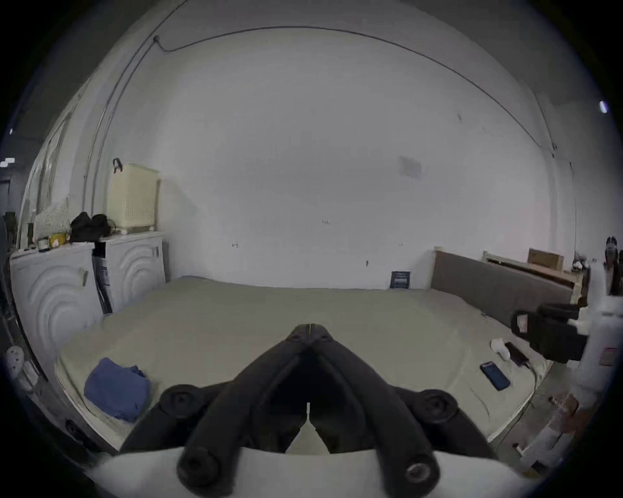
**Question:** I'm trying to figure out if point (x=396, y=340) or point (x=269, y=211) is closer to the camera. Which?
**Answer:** Point (x=396, y=340)

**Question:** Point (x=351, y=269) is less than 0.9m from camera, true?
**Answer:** No

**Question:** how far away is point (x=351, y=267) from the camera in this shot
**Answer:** 1.34m

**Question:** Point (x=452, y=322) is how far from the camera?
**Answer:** 0.71m

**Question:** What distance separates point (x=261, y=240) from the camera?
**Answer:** 1.27m

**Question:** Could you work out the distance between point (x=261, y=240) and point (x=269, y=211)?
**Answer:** 0.21m

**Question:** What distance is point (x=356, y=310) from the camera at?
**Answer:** 0.93m

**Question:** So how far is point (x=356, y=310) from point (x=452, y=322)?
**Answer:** 0.53m

